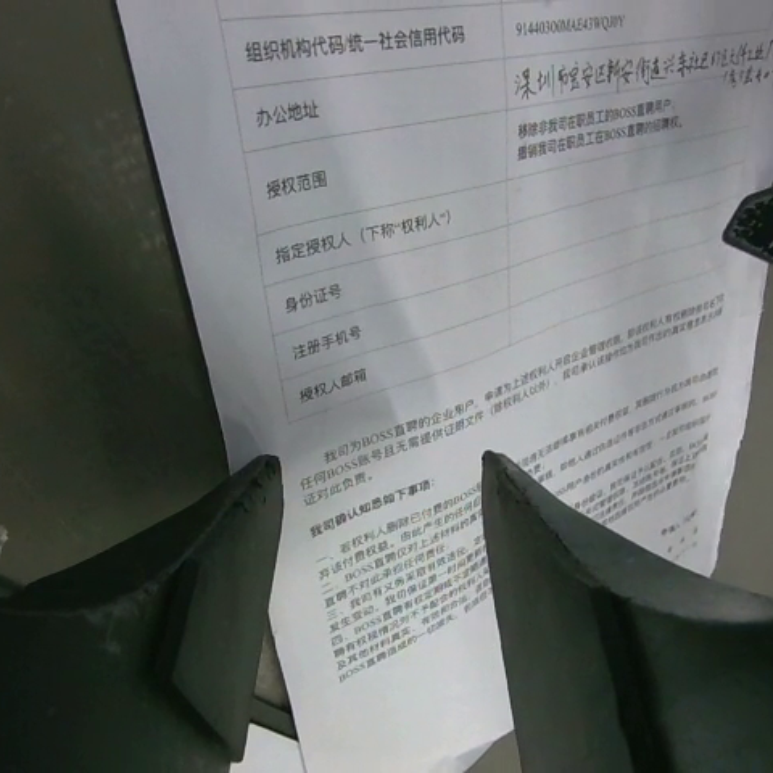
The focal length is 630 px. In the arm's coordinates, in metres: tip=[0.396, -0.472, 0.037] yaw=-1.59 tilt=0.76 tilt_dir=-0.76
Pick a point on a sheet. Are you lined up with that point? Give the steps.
Sheet: at (495, 322)
Going straight down, the gripper lands at: (349, 447)
Offset right in the picture ~ 0.045 m
Offset up in the picture ~ 0.027 m
Picture right, in the arm's axes = (cos(yaw), sin(yaw)) = (cos(-1.59), sin(-1.59)) = (-0.019, -1.000)
Picture up, in the arm's axes = (-sin(yaw), cos(yaw)) = (1.000, -0.019)
Move = offset right * picture right + offset up * picture up = 0.045 * (-0.019, -1.000) + 0.027 * (1.000, -0.019) = (0.026, -0.046) m
New position = tip + move = (0.396, -0.472) + (0.026, -0.046) = (0.422, -0.518) m
Length of the move = sqrt(0.026**2 + (-0.046)**2) = 0.053 m
Lined up (within 0.02 m)? 0.053 >= 0.02, so no
